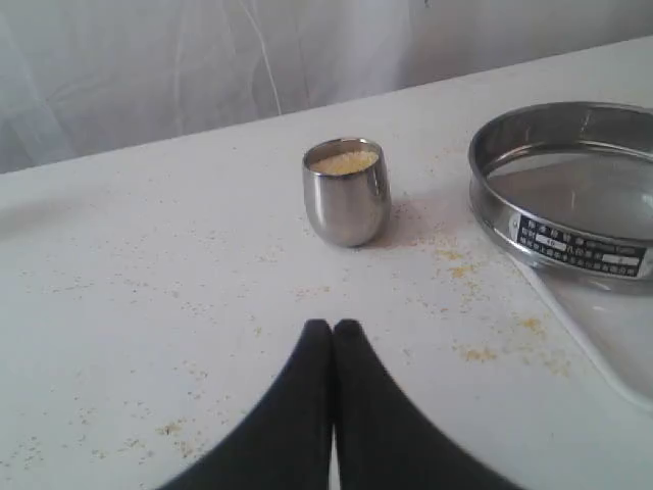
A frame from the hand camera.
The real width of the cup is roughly 6.9 centimetres.
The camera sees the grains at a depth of 41.8 centimetres.
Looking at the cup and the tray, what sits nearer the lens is the tray.
